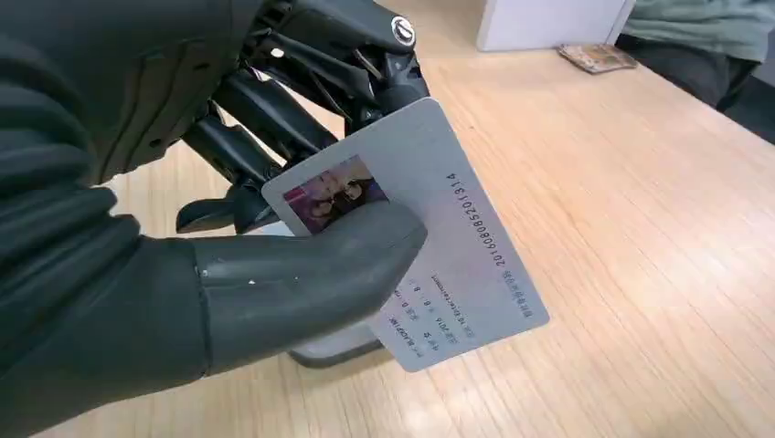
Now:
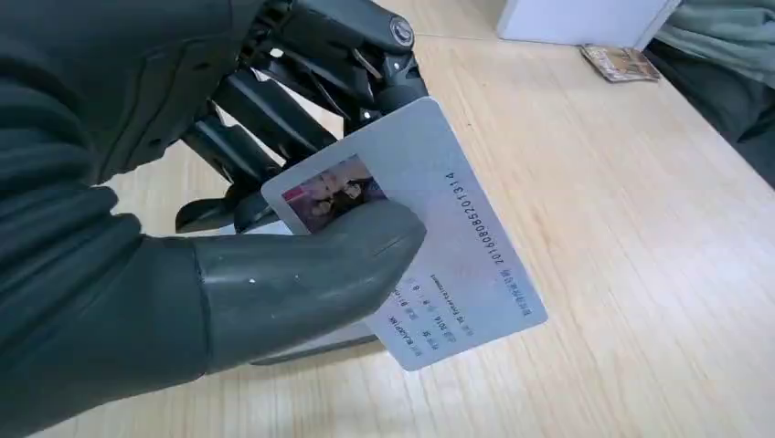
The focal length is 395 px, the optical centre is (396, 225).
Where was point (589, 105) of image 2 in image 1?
[577, 95]
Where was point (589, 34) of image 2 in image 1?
[563, 35]
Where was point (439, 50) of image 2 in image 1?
[428, 68]
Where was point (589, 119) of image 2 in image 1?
[581, 107]
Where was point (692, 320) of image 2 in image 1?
[728, 269]
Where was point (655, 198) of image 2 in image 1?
[661, 166]
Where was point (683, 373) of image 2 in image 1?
[733, 319]
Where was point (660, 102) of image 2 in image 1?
[643, 85]
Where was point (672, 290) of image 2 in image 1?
[700, 245]
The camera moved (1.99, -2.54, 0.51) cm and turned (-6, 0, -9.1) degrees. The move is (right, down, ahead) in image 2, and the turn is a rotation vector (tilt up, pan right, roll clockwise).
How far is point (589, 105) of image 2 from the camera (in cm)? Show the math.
Same point in image 1: (577, 95)
Lens distortion: small
Without the rotation = (577, 95) rotated by (6, 0, 9.1) degrees = (606, 80)
Disparity in y = 80 - 105 = -25 px
Pixels from centre = 80 - 225 = -145 px
Depth = (focal length · move down - pixels from centre · move ahead) / disparity = (395 · (-2.54) - (-145) · 0.51) / (-25) = (-1003.3 - (-73.95)) / (-25) = -929.35 / (-25) = 37.2 cm
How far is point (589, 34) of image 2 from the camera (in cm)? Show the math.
Same point in image 1: (563, 35)
Lens distortion: small
Without the rotation = (563, 35) rotated by (6, 0, 9.1) degrees = (605, 13)
Disparity in y = 13 - 34 = -21 px
Pixels from centre = 13 - 225 = -212 px
Depth = (focal length · move down - pixels from centre · move ahead) / disparity = (395 · (-2.54) - (-212) · 0.51) / (-21) = (-1003.3 - (-108.12)) / (-21) = -895.18 / (-21) = 42.6 cm
